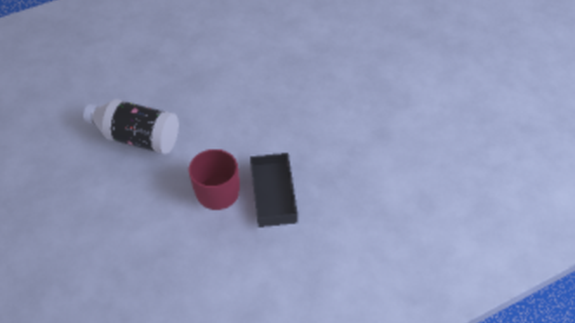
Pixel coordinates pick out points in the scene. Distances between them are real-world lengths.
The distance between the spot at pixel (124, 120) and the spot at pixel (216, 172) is 16 cm.
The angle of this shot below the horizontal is 52 degrees.
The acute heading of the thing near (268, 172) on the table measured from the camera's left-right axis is 83 degrees.
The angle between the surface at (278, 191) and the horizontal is 0 degrees.
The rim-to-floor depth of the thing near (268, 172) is 2 cm.
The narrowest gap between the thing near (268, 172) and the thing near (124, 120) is 13 cm.
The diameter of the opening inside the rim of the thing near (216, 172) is 7 cm.
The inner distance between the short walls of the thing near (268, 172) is 12 cm.
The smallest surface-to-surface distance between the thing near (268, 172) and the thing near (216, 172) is 2 cm.
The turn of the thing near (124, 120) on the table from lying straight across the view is 19 degrees.
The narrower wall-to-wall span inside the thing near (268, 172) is 6 cm.
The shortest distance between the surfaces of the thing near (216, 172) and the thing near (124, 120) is 7 cm.
